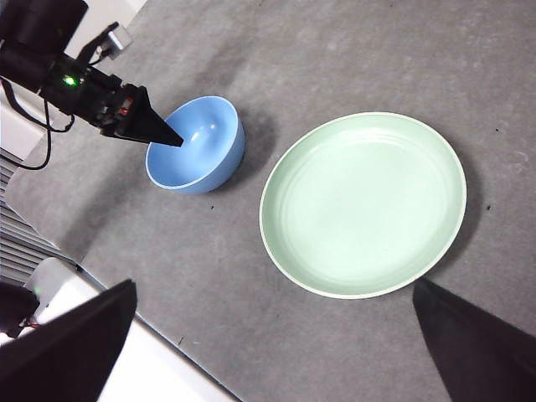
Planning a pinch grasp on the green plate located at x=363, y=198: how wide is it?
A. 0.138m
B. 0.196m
B.
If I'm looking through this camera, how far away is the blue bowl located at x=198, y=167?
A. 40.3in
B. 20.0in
B.
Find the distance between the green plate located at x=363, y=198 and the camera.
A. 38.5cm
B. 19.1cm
A.
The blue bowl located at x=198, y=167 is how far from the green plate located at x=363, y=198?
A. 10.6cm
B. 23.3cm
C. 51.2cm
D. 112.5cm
B.
